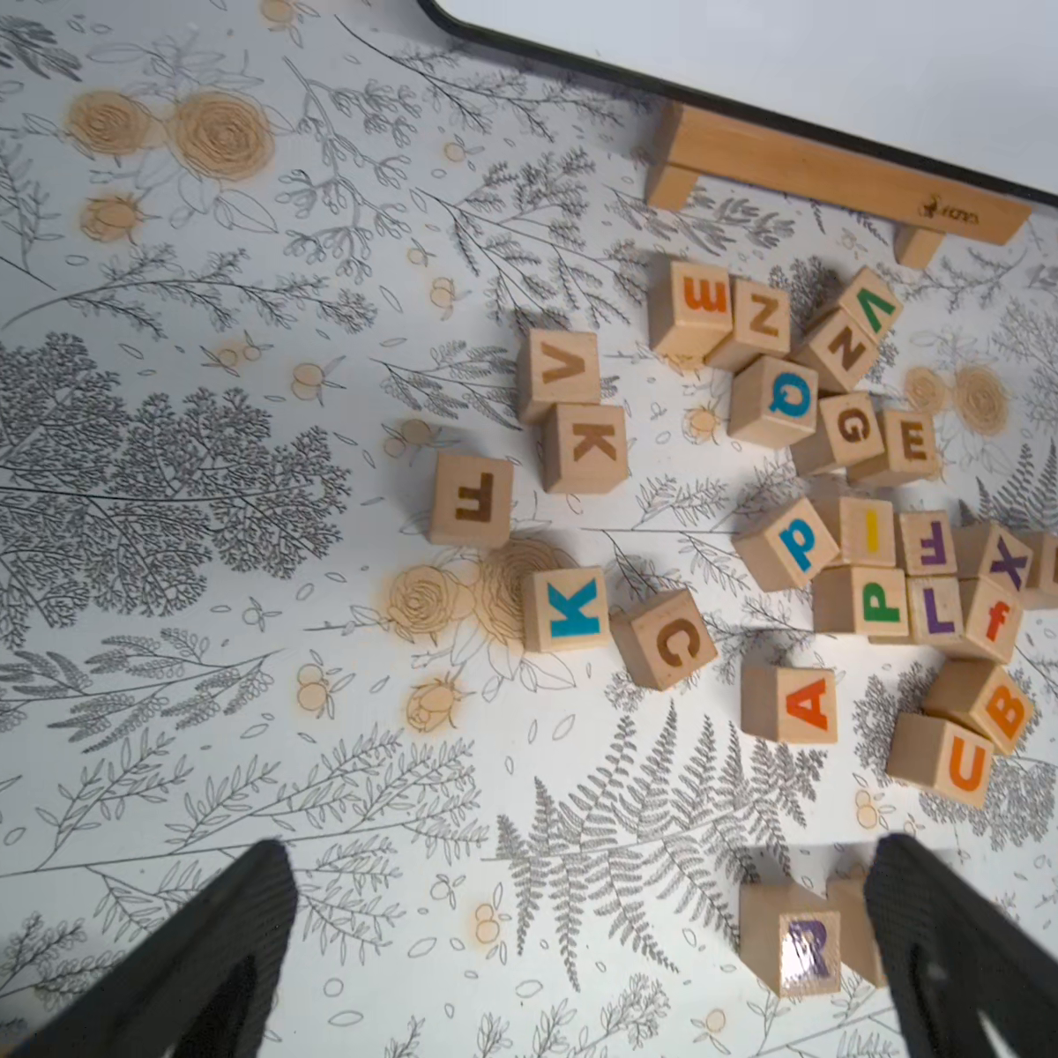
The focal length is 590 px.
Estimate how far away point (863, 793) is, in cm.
28.7
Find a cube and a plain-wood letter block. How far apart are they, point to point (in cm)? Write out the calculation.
Cube: pixel (774, 387), depth ~ 27.4 cm
Plain-wood letter block: pixel (474, 482), depth ~ 22.8 cm
Gap in the image plane ~ 13.7 cm
Depth gap = 27.4 - 22.8 = 4.6 cm
Total distance = sqrt(gap in the image plane**2 + depth gap**2) = sqrt(13.7**2 + 4.6**2) = 14.5 cm
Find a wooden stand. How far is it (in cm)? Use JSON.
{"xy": [704, 141], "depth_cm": 25.4}
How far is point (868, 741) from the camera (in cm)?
29.2
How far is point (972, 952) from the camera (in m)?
0.067
